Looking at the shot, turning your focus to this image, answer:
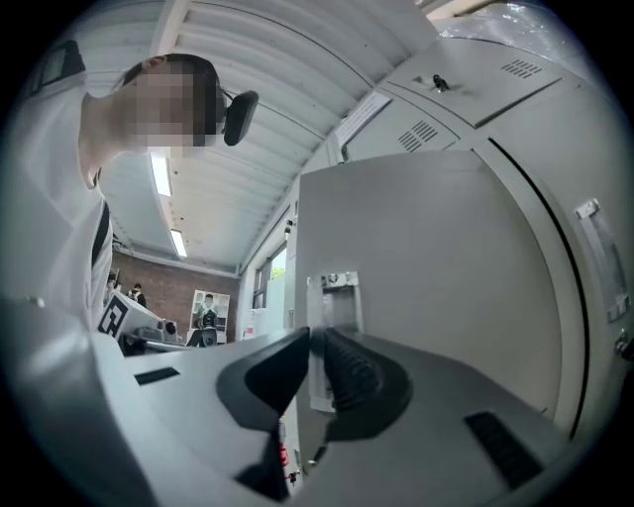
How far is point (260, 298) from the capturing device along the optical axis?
11.150ft

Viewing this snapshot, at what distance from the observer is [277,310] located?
243.1 cm

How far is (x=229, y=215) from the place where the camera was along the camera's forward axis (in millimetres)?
2408

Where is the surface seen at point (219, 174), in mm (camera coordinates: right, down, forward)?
(-1341, -1068, 1677)

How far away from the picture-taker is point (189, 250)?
3.320 metres

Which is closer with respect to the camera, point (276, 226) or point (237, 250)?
point (276, 226)

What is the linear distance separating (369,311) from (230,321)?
4851 mm

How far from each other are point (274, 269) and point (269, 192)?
158.8 cm

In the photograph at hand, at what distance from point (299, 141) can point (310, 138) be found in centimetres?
12.7

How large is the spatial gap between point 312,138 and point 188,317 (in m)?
4.969

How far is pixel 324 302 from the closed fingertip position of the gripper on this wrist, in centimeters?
2.2

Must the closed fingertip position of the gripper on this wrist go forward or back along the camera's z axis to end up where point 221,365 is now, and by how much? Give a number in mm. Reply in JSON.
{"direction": "back", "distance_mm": 57}

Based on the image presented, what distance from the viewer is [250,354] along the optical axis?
63 millimetres

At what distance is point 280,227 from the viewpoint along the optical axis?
93.30 inches

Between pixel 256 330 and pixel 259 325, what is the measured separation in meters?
0.057

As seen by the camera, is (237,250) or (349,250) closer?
(349,250)

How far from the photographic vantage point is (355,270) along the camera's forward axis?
0.396ft

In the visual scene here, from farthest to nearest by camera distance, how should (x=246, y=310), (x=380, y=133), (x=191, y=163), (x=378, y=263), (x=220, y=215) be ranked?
(x=246, y=310) > (x=220, y=215) > (x=191, y=163) > (x=380, y=133) > (x=378, y=263)

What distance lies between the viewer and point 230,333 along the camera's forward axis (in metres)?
3.608

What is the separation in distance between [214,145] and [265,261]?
8.832 ft

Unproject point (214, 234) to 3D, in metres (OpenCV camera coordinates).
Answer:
(-2.235, -0.413, 2.834)

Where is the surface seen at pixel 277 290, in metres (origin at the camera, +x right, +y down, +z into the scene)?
(-0.730, 0.677, 2.612)

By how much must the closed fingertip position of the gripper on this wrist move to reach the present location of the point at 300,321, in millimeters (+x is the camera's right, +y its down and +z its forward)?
(-8, 6, 15)

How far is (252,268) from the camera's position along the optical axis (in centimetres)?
393.9

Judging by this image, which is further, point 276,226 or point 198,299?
point 198,299

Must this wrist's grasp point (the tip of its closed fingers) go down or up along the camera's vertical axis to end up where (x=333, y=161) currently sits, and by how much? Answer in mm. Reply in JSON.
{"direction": "up", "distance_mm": 351}

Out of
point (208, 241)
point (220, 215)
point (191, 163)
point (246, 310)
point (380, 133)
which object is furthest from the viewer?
point (246, 310)
